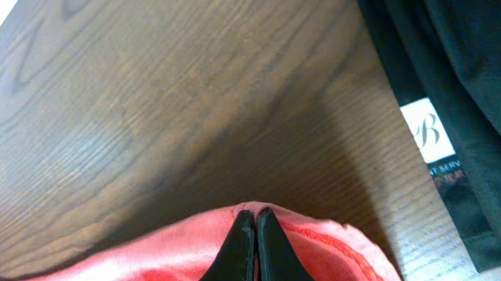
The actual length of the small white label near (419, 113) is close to 0.036 m.
